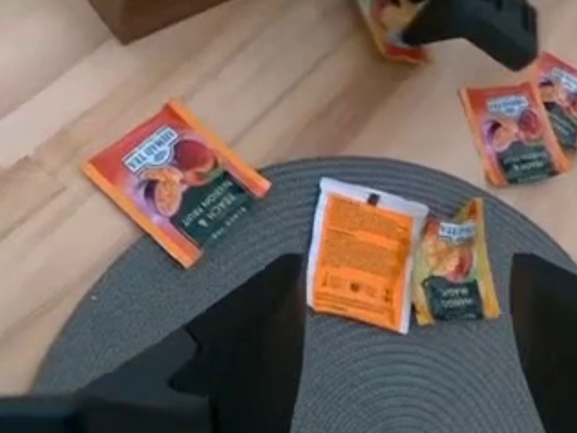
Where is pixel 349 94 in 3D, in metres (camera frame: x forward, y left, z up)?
(0.381, -0.041, 0.080)

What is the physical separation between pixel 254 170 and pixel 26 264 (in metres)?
0.123

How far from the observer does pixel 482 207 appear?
1.248 feet

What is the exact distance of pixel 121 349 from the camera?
295 mm

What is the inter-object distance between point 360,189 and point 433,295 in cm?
7.6

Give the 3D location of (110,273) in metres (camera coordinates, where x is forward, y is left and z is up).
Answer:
(0.305, 0.086, -0.027)

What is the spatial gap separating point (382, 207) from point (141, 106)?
5.90 inches

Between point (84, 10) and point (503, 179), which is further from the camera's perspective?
point (503, 179)

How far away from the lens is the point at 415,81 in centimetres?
40.0

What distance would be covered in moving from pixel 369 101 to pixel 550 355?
0.315 metres

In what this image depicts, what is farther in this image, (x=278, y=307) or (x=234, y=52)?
(x=234, y=52)

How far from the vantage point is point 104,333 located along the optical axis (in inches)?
11.60

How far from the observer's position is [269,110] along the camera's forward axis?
14.20 inches

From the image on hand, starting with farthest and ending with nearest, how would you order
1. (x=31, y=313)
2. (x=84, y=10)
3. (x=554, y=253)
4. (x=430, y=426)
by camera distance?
(x=554, y=253) → (x=84, y=10) → (x=430, y=426) → (x=31, y=313)

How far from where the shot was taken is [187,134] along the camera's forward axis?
0.335 metres

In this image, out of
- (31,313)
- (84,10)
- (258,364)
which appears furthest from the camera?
(84,10)

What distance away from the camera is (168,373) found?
67 mm

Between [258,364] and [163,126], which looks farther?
[163,126]

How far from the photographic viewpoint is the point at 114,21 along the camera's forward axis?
0.337 meters

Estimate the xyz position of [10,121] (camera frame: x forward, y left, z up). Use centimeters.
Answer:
(31.7, 14.1, 4.9)

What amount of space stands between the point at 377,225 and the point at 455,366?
9.3cm

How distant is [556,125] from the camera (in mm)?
420

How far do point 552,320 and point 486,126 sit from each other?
34.5cm
